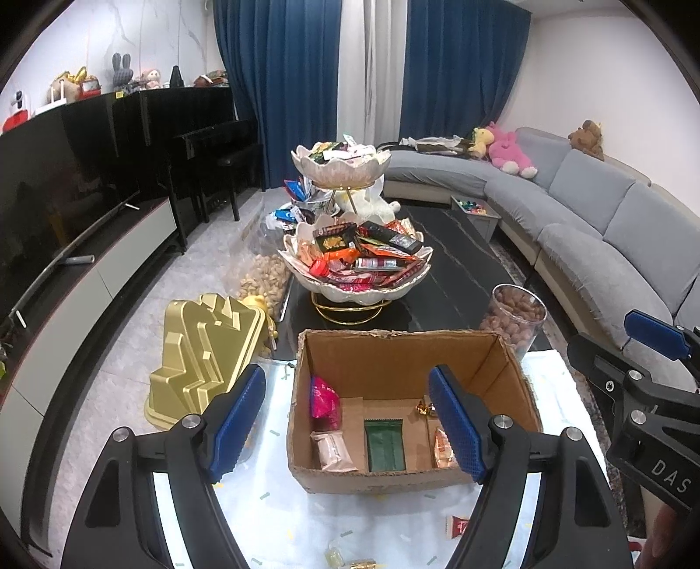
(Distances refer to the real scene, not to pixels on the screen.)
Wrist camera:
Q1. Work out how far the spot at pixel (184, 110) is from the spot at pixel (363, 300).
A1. Looks like 197.5 centimetres.

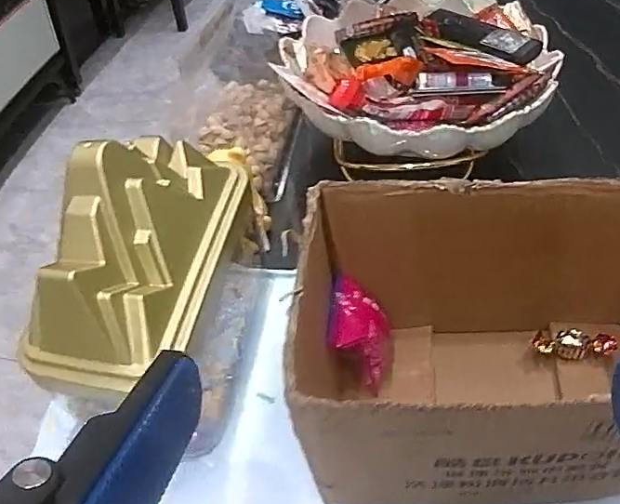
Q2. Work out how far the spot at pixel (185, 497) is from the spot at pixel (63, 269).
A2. Looks like 17.6 centimetres.

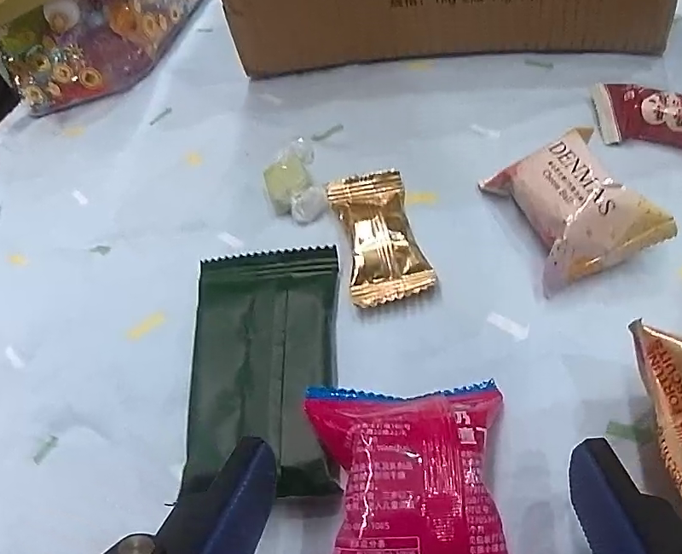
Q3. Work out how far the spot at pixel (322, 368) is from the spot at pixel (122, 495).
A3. Looks like 8.3 centimetres.

